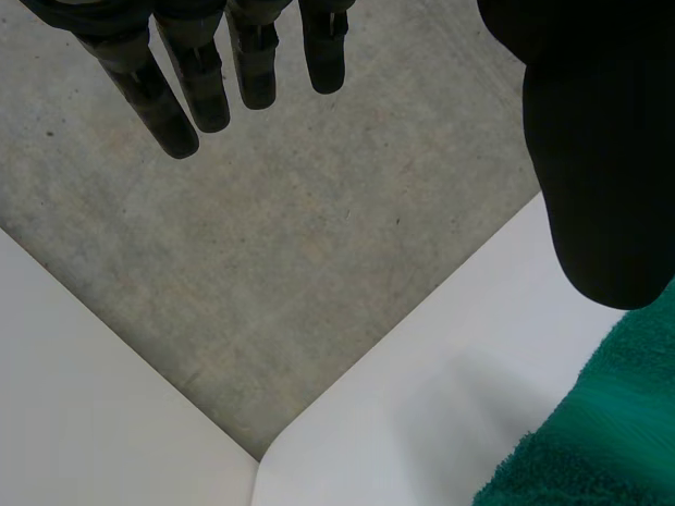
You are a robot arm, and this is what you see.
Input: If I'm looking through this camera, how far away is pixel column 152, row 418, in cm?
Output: Maybe 46.8 centimeters.
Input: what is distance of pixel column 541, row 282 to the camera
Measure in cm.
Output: About 37.8 centimeters from the camera.
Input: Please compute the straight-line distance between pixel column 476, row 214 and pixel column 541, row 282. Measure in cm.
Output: About 19.6 centimeters apart.
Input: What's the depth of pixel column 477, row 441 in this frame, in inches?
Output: Depth: 11.1 inches.
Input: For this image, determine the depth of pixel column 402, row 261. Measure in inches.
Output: That's 22.1 inches.
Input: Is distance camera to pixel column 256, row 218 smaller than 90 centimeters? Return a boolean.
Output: True
